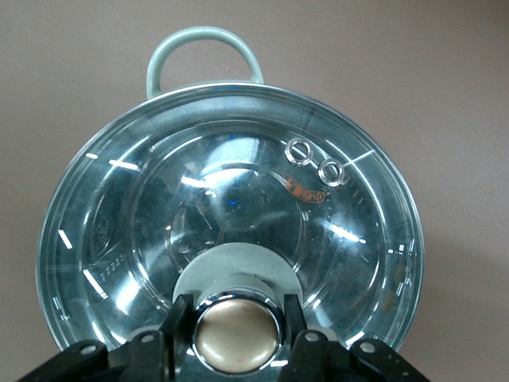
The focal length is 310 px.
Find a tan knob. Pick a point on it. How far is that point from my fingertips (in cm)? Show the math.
Where the fingertips would meet: at (237, 311), depth ≈ 16.4 cm
Tan knob: at (237, 338), depth ≈ 13.7 cm
Ahead = object depth − fingertip depth = 13.7 − 16.4 = -2.7 cm
Right of the fingertips ≈ 0.2 cm
Down from the fingertips ≈ 0.2 cm
Straight-line distance = √(ahead² + right² + down²) = √((-2.7)² + 0.2² + 0.2²) = 2.7 cm
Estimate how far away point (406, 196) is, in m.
0.18
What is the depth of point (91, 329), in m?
0.20
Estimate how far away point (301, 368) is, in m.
0.09
